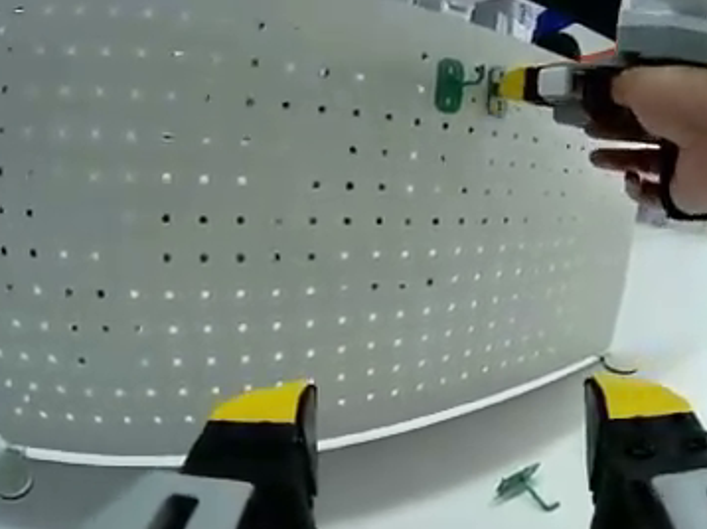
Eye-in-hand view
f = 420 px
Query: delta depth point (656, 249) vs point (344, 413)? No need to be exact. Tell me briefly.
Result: It's 834 mm deeper.
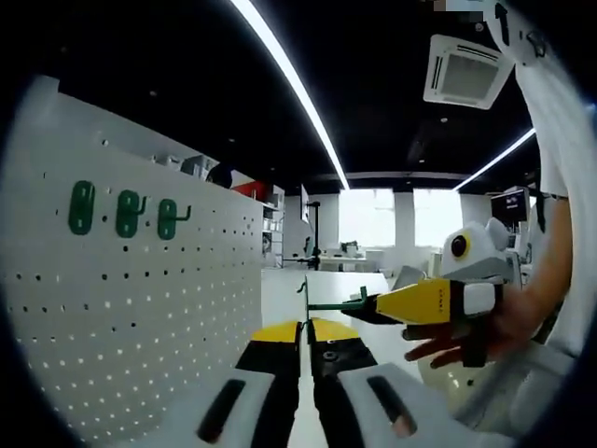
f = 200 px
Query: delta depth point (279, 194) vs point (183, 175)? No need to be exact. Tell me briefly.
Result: It's 4622 mm deeper.
